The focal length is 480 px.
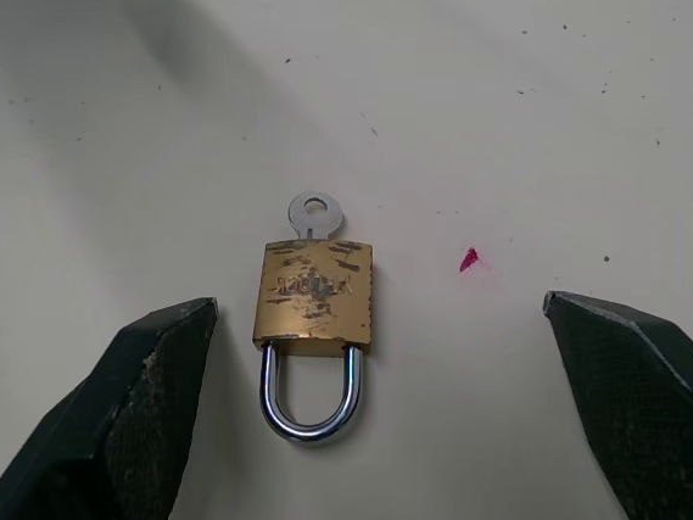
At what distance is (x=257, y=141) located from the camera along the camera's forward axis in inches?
5.44

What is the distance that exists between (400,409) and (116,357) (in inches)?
2.22

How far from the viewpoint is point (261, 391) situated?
0.096m

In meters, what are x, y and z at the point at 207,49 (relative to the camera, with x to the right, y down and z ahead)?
(-0.047, -0.071, 0.160)

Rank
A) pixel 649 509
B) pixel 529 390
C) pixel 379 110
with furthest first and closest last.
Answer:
pixel 379 110, pixel 529 390, pixel 649 509

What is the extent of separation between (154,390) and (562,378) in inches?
3.22

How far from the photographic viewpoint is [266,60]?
157mm

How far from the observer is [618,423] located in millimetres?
77

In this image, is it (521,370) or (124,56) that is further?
(124,56)

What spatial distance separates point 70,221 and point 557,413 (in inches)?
4.97

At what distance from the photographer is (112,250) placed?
4.70 inches

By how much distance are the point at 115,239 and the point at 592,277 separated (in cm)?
11.8

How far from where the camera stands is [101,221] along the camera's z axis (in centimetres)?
12.4

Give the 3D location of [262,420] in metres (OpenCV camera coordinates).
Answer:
(-0.017, 0.033, 0.097)

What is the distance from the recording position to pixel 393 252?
119 mm

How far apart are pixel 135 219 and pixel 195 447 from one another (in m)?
0.062

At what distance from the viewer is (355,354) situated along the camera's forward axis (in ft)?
0.320

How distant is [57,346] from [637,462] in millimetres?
116

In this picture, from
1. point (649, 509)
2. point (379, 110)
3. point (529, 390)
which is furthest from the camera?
point (379, 110)

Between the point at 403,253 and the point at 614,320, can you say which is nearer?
the point at 614,320

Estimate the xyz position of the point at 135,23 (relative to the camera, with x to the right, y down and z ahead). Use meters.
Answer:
(-0.074, -0.084, 0.167)

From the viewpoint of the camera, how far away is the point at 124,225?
0.123m

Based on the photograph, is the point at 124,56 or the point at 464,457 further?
the point at 124,56
